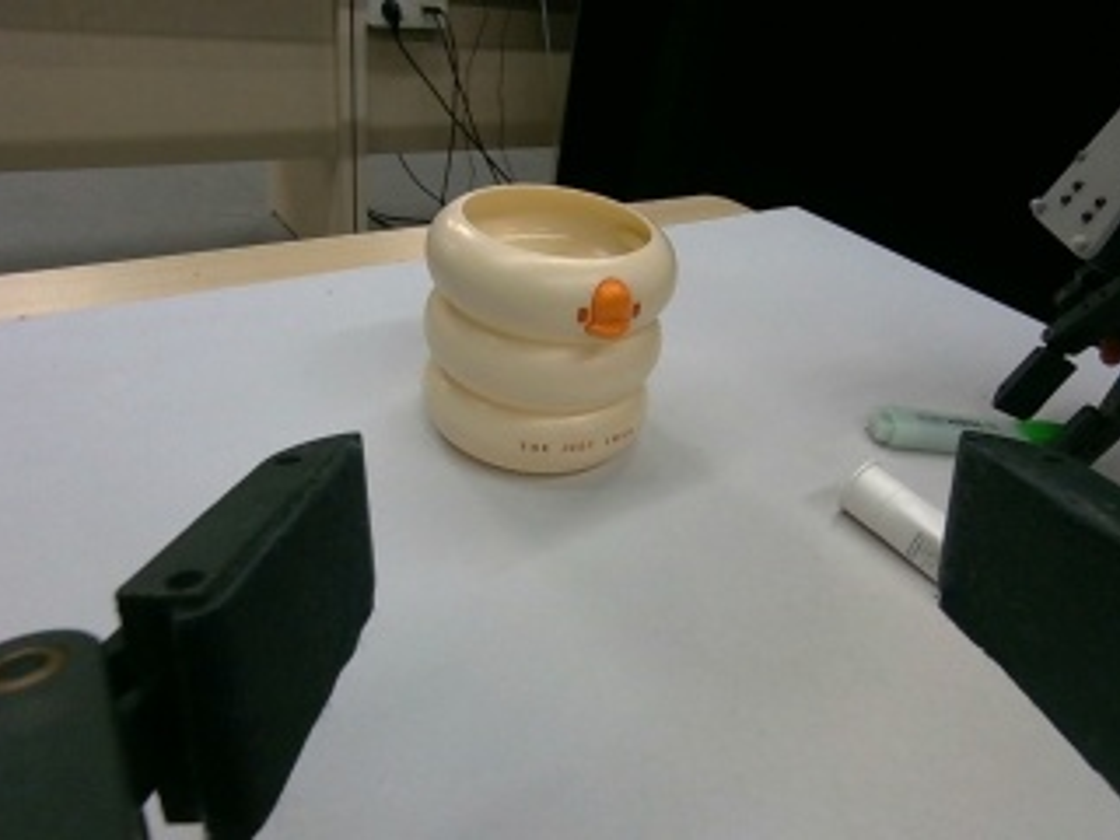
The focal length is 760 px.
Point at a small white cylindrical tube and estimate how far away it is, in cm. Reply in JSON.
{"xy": [890, 509], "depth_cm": 31.4}
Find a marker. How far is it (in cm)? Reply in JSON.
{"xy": [922, 428], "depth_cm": 38.5}
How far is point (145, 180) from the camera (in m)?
2.262
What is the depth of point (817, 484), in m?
0.353
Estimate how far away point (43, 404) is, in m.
0.313
